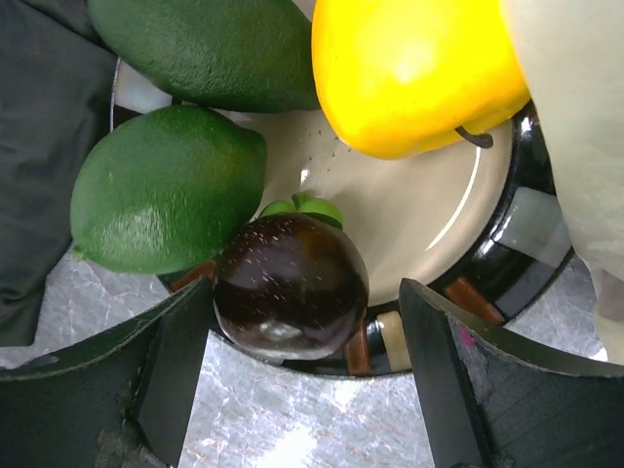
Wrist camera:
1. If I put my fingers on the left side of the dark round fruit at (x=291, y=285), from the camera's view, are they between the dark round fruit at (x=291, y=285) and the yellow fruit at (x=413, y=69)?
no
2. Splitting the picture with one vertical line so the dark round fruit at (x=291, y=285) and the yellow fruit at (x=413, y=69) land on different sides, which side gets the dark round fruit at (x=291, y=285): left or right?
left
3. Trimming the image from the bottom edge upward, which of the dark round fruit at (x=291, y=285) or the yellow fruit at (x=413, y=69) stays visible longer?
the yellow fruit
